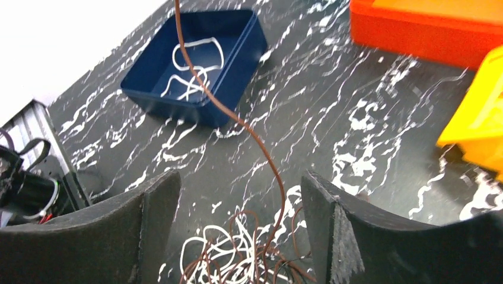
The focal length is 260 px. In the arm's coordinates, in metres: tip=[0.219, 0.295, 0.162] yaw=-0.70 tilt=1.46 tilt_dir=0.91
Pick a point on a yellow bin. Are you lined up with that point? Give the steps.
Yellow bin: pixel (474, 129)
Going straight down, the gripper lands at: (293, 233)
Gap right in the image ~ 0.167 m
Gap up in the image ~ 0.055 m
Image right, in the arm's axes = (cos(yaw), sin(yaw)) = (cos(-0.70), sin(-0.70)) = (0.765, -0.644)
Image up, in the arm's axes = (-sin(yaw), cos(yaw)) = (0.644, 0.765)
Move = gap right * image right + gap up * image up = 0.167 * (0.765, -0.644) + 0.055 * (0.644, 0.765) = (0.163, -0.065) m
Goal = tip + move = (0.219, 0.295) + (0.163, -0.065) = (0.382, 0.230) m
Distance to move = sqrt(0.163**2 + (-0.065)**2) = 0.175 m
Lined up (within 0.02 m)? 0.175 >= 0.02, so no
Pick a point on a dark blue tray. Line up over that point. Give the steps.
Dark blue tray: pixel (231, 26)
Going straight down, the gripper lands at: (293, 233)
Gap right in the image ~ -0.062 m
Gap up in the image ~ 0.341 m
Image right, in the arm's axes = (cos(yaw), sin(yaw)) = (cos(-0.70), sin(-0.70)) = (0.765, -0.644)
Image up, in the arm's axes = (-sin(yaw), cos(yaw)) = (0.644, 0.765)
Move = gap right * image right + gap up * image up = -0.062 * (0.765, -0.644) + 0.341 * (0.644, 0.765) = (0.172, 0.301) m
Goal = tip + move = (0.219, 0.295) + (0.172, 0.301) = (0.391, 0.596) m
Distance to move = sqrt(0.172**2 + 0.301**2) = 0.347 m
Lined up already (within 0.02 m)? 0.347 >= 0.02, so no
